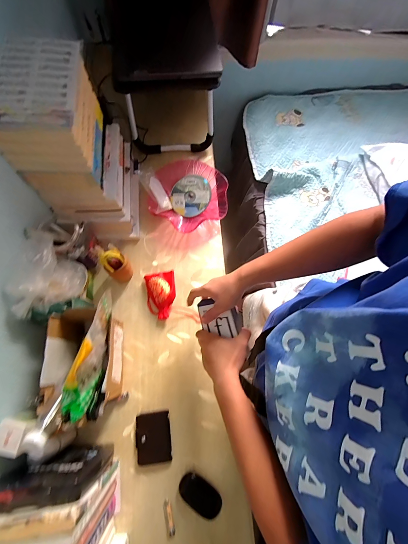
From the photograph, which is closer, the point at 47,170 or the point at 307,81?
the point at 47,170

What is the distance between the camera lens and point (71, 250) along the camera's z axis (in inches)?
22.76

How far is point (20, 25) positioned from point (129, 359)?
1.191 m

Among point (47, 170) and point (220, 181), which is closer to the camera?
point (47, 170)

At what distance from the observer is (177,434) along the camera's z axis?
519 mm

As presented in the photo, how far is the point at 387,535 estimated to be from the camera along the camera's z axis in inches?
6.47

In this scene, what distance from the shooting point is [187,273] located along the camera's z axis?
66.4cm

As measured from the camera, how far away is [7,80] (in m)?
0.427

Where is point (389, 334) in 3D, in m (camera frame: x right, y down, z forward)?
(0.160, 0.055, 0.208)

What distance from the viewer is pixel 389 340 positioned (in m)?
0.208

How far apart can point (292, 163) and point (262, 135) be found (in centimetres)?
18.8

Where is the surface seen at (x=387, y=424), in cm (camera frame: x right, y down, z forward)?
(15.3, 12.8, 19.8)

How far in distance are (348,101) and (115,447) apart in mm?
1633

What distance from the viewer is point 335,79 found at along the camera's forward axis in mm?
1128

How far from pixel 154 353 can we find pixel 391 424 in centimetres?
49.1

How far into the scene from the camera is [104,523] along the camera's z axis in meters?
0.416

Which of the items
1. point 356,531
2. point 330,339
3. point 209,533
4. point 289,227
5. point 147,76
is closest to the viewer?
point 356,531

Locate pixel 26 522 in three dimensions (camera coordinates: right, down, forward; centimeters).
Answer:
(-25.3, 35.6, 31.1)

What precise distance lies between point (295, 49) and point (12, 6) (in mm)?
1009

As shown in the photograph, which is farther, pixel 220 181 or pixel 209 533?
pixel 220 181

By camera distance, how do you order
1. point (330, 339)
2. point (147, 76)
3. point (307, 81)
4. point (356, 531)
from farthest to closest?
1. point (307, 81)
2. point (147, 76)
3. point (330, 339)
4. point (356, 531)

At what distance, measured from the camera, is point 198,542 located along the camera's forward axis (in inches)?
17.85

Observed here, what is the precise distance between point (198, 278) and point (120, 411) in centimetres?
37.7
